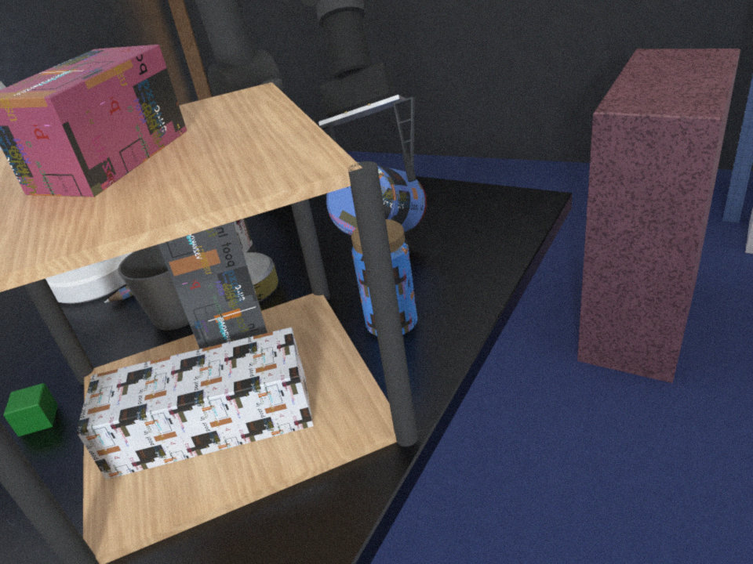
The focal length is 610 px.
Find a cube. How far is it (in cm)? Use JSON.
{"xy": [30, 410], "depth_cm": 63.6}
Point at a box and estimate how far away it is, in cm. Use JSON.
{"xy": [194, 403], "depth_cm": 54.4}
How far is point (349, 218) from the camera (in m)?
0.740
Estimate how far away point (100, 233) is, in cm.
39.3
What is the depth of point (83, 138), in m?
0.430
